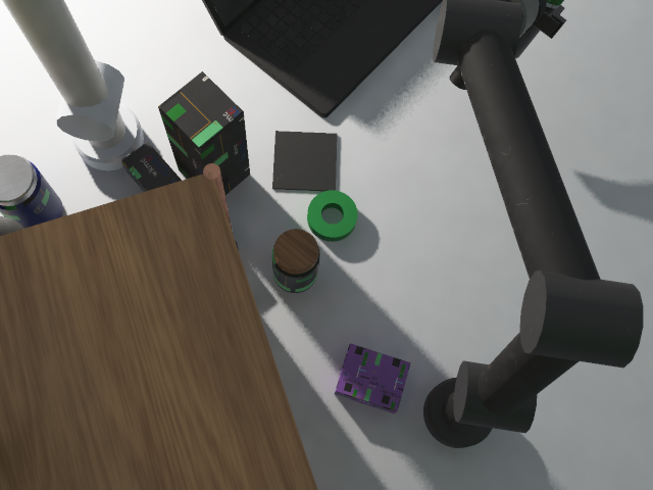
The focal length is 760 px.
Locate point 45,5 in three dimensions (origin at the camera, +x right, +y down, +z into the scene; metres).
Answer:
(-0.287, -0.244, 0.765)

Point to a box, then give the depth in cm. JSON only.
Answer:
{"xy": [372, 379], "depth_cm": 99.1}

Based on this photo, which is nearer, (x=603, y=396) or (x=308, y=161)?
(x=603, y=396)

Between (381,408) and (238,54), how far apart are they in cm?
57.0

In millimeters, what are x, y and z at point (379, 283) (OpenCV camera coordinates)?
(73, 53, 1062)

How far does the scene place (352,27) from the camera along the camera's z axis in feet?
3.854

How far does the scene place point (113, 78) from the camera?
0.982 m

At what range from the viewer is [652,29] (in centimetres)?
121.4

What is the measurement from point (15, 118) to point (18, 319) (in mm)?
607

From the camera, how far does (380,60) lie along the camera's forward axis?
1.160 meters

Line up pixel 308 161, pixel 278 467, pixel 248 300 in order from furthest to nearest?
pixel 308 161 → pixel 248 300 → pixel 278 467

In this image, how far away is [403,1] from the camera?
1194 millimetres

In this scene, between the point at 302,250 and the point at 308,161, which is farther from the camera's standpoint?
the point at 308,161

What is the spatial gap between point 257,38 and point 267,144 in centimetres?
17.3

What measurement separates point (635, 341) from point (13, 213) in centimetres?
75.0

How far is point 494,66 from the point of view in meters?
0.708

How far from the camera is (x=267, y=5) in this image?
3.865 feet

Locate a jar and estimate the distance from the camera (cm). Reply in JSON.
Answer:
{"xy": [19, 191], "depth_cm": 93.9}

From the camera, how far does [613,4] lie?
122.5 centimetres
